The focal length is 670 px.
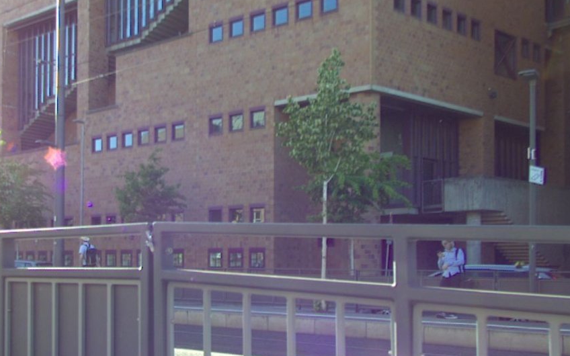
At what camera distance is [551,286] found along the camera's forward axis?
44.7ft

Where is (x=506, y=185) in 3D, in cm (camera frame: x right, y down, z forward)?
(964, 41, 3263)

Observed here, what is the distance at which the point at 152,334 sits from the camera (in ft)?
40.4

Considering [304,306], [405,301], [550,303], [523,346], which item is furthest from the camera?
[304,306]

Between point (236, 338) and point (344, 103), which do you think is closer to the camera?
point (236, 338)

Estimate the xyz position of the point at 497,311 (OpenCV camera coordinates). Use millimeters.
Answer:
(4078, 2577, 13999)

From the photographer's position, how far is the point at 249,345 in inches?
431

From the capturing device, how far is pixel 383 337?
11.9 m

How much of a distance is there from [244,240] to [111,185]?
370 inches

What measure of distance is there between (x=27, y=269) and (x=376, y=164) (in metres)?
27.7

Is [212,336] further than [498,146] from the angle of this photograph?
No

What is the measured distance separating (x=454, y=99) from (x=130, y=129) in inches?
635

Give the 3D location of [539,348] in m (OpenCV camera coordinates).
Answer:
(3.70, 2.49, 10.67)

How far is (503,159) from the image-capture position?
39.0 m

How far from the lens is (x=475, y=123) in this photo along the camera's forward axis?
3556 cm

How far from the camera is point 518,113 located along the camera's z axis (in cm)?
3776

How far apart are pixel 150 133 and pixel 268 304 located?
2057cm

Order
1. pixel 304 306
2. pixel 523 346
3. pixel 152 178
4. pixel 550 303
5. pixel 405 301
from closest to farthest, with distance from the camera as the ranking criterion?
pixel 523 346 < pixel 550 303 < pixel 405 301 < pixel 304 306 < pixel 152 178

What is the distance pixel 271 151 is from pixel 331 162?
16.3 metres

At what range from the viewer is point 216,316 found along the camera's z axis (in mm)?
13620

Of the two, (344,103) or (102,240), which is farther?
(102,240)

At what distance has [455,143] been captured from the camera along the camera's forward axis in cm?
3565

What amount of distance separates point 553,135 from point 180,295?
30157 millimetres
